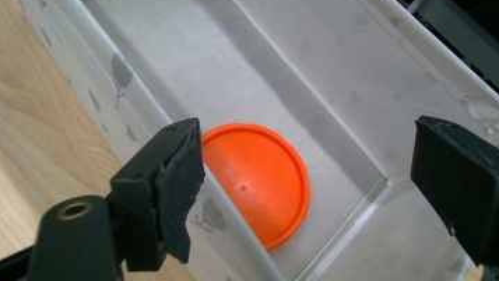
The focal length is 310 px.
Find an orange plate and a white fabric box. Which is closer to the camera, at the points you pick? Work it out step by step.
Orange plate: at (253, 161), depth ≈ 34.2 cm
White fabric box: at (222, 34), depth ≈ 45.4 cm
Comparison: 34.2 < 45.4
Closer: orange plate
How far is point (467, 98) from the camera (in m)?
0.314
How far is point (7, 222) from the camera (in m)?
0.266
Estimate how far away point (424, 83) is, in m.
0.341
